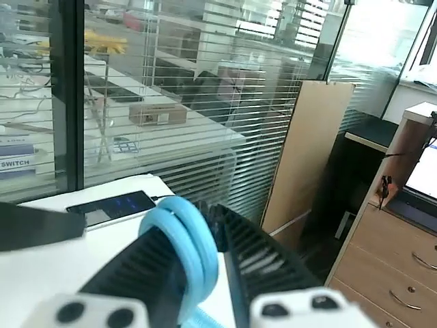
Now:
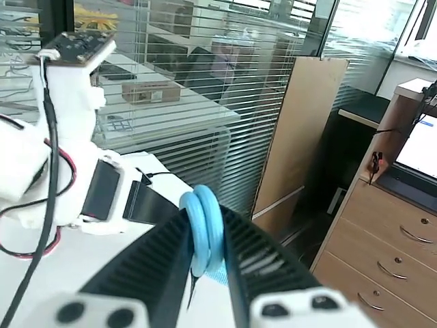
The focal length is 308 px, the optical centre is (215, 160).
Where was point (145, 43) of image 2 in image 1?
[152, 66]
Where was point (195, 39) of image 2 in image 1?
[202, 64]
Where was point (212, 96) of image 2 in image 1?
[218, 118]
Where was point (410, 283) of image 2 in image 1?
[424, 313]
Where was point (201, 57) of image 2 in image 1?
[207, 80]
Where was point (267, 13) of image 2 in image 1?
[272, 38]
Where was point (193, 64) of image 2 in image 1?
[200, 87]
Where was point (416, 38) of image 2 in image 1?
[421, 63]
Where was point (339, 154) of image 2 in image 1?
[347, 177]
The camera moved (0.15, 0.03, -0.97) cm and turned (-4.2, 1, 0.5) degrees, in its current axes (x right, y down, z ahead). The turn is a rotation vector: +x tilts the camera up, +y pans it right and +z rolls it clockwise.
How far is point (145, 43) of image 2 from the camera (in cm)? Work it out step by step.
Same point in image 1: (152, 66)
Lens distortion: small
Corrected for the turn = (152, 66) rotated by (4.2, -1, -0.5) degrees = (144, 41)
Parallax in y = 41 - 43 = -2 px, too small to triangulate
Depth by eye ≈ 73.6 cm
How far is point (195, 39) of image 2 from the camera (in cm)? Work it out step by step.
Same point in image 1: (202, 64)
Lens distortion: small
Corrected for the turn = (202, 64) rotated by (4.2, -1, -0.5) degrees = (195, 39)
Parallax in x = 195 - 195 = 0 px, too small to triangulate
Depth by eye ≈ 82.6 cm
